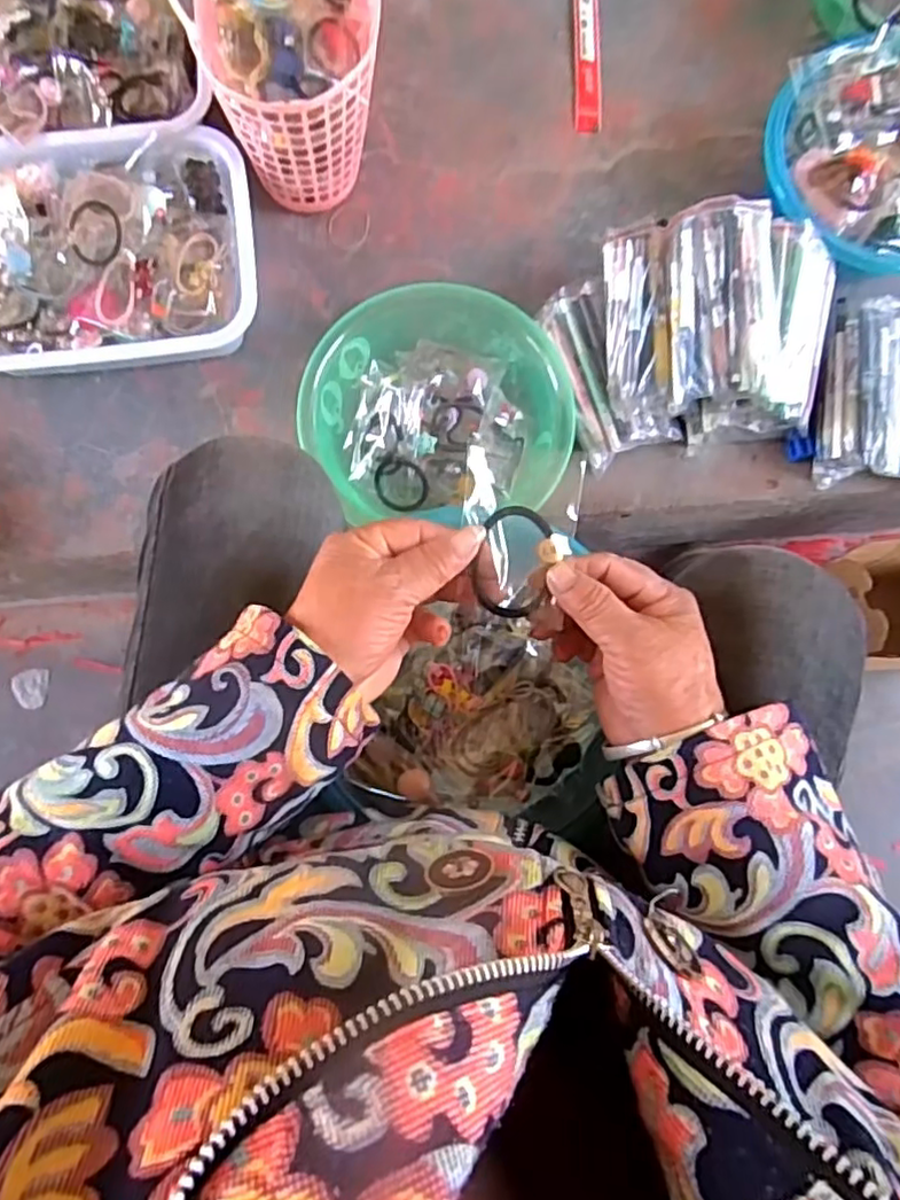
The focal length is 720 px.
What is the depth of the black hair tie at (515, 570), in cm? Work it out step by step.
Opposite edges: (540, 514), (487, 612)
Actual span ≈ 5.7 cm
Span in pixels = √((540 - 487)² + (612 - 514)²) = 111 px
Depth = focal length × actual span / span in pixels = 720 × 5.7 / 111 = 37.0 cm
